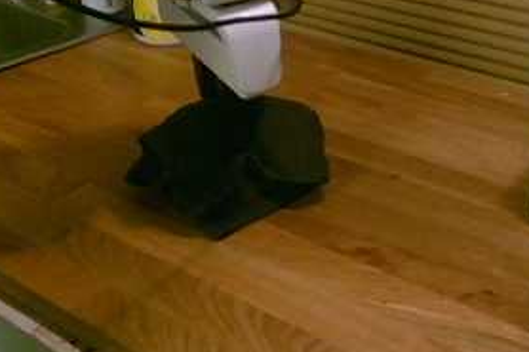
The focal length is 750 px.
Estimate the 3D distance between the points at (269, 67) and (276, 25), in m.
0.03
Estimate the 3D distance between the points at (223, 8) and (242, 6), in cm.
1.5
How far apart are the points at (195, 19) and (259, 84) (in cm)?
9.8
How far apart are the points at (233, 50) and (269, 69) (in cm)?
3.5
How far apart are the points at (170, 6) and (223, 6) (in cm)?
14.4
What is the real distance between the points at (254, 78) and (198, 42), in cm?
9.1
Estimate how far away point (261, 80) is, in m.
0.60
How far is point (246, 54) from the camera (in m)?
0.59
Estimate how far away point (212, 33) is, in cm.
62.3
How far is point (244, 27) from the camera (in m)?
0.58
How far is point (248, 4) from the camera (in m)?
0.58
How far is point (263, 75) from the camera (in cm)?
60.3
